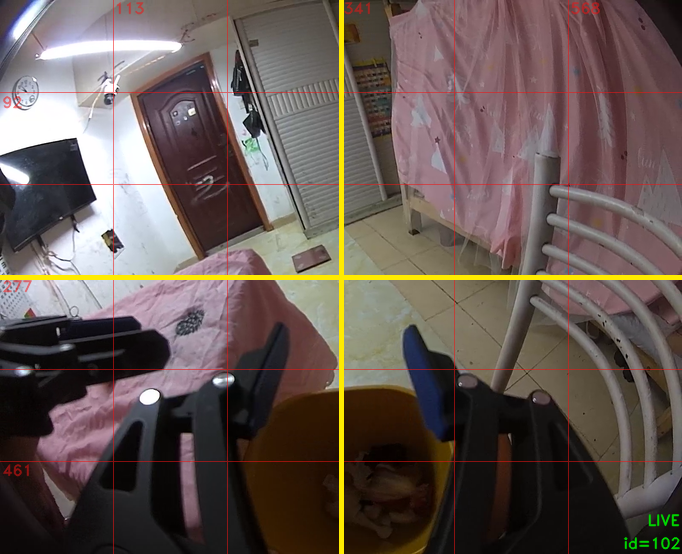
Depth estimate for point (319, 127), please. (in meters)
approx. 1.82 metres

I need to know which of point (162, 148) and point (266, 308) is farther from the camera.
point (162, 148)

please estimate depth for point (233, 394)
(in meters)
approx. 0.07 metres

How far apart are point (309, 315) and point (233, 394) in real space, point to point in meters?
approx. 1.38 metres

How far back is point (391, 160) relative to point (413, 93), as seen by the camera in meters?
approx. 0.97 metres

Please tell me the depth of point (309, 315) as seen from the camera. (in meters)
approx. 1.43 metres

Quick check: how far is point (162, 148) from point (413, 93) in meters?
approx. 2.40 metres

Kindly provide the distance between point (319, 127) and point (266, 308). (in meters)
approx. 1.86 metres

